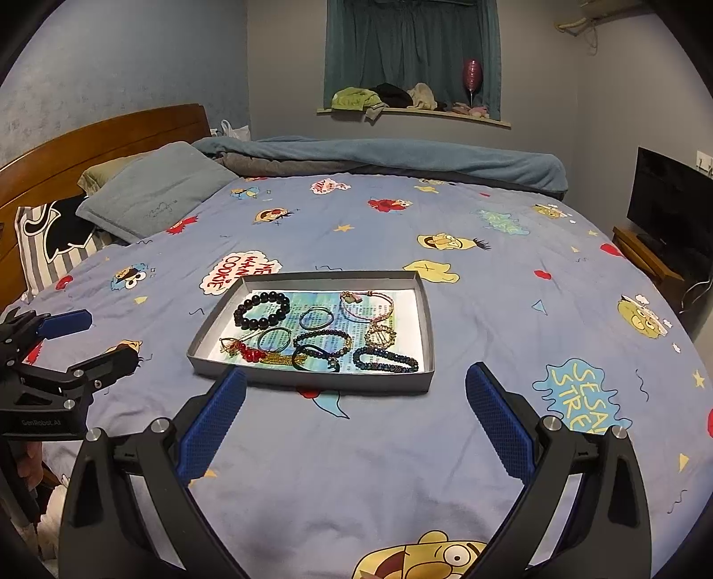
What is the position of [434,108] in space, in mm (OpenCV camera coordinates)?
(688, -1560, 1870)

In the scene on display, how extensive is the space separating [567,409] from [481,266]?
318 millimetres

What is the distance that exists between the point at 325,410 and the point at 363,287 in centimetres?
21.3

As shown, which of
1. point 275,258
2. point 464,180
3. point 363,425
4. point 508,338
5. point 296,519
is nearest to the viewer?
point 296,519

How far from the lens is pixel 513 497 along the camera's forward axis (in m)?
0.157

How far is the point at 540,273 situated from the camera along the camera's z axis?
444mm

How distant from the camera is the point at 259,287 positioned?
0.446 meters

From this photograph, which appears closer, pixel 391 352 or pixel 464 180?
pixel 391 352

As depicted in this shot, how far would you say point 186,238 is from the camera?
646 millimetres

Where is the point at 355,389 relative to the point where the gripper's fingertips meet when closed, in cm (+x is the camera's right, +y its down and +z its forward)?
(0.2, 6.7, 14.9)

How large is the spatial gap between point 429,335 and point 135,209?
0.950m

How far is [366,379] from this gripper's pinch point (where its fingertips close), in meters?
0.146

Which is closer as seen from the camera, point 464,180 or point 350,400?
point 350,400

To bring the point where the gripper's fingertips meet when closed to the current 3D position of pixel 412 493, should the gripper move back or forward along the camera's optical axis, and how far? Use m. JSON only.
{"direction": "forward", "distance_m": 0.051}

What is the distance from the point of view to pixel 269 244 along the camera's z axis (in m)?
0.597

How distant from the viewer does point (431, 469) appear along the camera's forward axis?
0.649ft

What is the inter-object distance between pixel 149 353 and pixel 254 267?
26.3cm

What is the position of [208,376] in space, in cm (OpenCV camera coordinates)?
(-18.4, 10.7, 30.4)

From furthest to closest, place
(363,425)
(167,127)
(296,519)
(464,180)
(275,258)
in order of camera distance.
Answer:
(167,127), (464,180), (275,258), (363,425), (296,519)

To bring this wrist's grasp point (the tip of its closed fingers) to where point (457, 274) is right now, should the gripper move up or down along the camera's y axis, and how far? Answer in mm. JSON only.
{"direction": "up", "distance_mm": 67}

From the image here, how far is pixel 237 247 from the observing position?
595mm

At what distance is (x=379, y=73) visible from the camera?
6.769 feet

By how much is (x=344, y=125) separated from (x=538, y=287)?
2.140m

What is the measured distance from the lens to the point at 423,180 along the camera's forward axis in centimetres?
104.7

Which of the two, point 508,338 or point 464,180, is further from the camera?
point 464,180

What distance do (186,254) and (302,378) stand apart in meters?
0.497

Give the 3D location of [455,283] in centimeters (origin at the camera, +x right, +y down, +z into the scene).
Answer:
(17.0, -1.5, 43.4)
